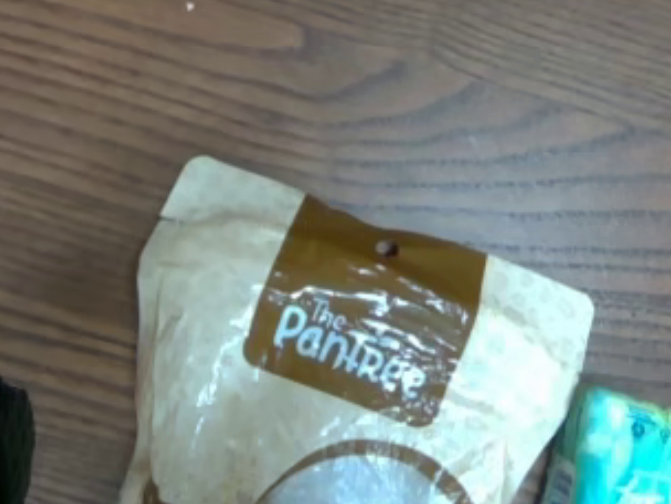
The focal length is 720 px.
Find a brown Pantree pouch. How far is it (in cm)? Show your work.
Pixel: (360, 357)
Edge pixels: (139, 354), (520, 481)
Apparent size = √((520 − 139)² + (481 − 354)²) = 402 px
Actual size ≈ 13.3 cm
Distance = focal length × actual size ÷ apparent size = 720 × 13.3 ÷ 402 = 23.8 cm
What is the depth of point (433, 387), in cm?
23.4
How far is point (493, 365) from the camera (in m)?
0.24
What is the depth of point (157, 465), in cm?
21.1
